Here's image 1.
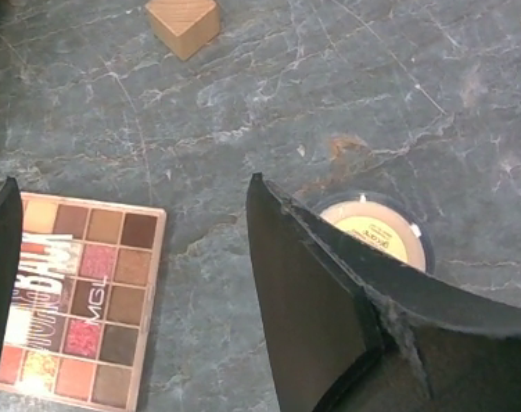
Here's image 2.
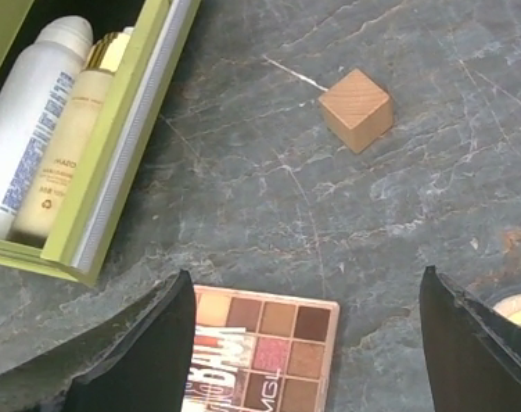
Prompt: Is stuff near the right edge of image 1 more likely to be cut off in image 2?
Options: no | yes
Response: yes

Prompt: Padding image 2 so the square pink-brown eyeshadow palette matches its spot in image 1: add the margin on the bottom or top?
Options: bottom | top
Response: bottom

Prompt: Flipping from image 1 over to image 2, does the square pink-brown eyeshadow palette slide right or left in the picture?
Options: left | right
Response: right

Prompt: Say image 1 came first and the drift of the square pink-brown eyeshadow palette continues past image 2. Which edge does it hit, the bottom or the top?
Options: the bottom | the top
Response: the bottom

